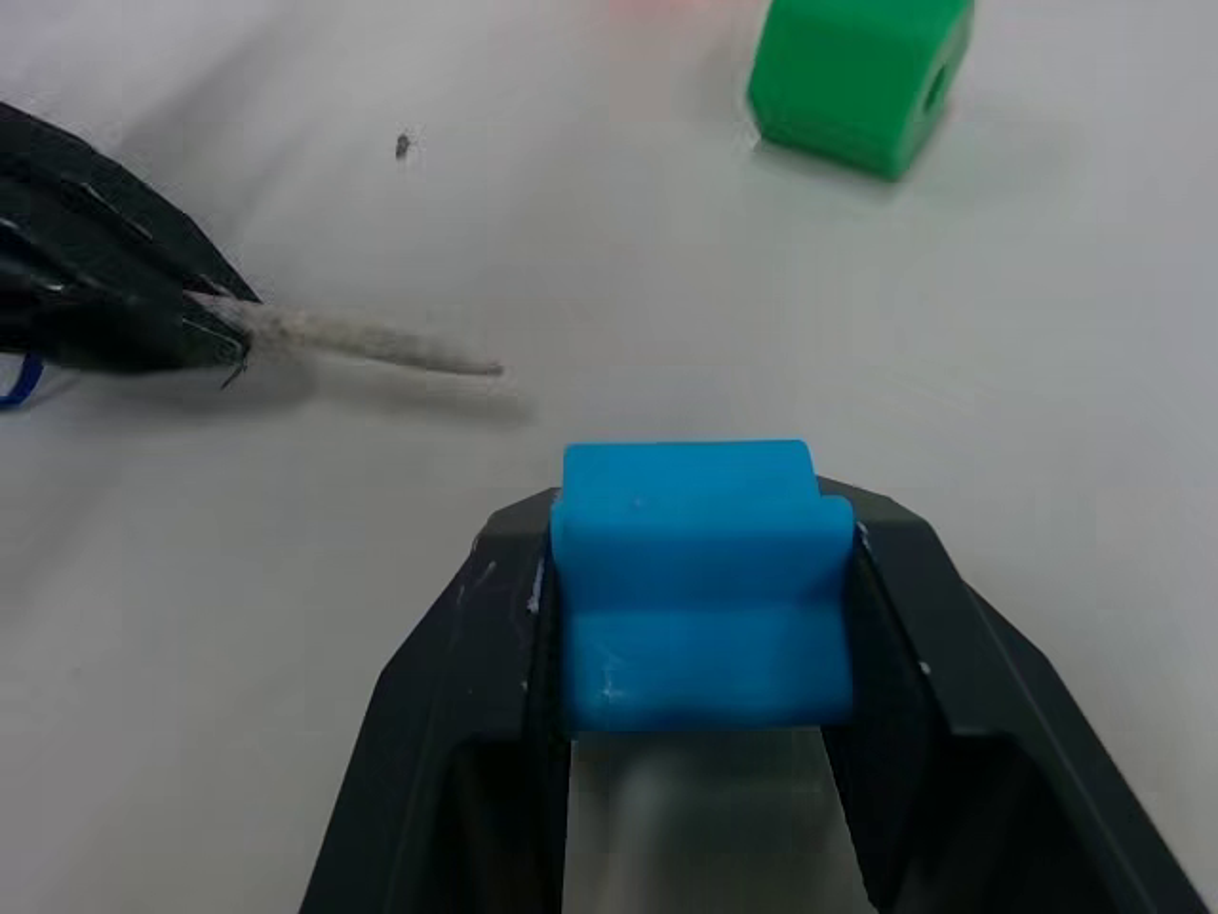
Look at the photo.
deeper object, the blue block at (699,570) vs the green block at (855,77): green block
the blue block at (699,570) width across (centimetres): 3
